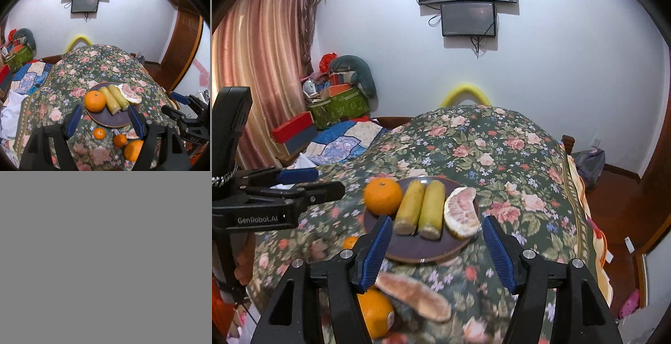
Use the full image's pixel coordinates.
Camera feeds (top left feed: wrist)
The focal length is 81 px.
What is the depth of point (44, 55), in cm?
113.1
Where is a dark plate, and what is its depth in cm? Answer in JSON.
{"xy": [105, 118], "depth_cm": 23.0}
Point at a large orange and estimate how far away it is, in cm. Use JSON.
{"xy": [95, 100], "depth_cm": 22.0}
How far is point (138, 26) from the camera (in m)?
1.143
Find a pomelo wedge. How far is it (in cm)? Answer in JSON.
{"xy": [129, 93], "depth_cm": 28.7}
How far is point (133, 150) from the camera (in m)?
0.129
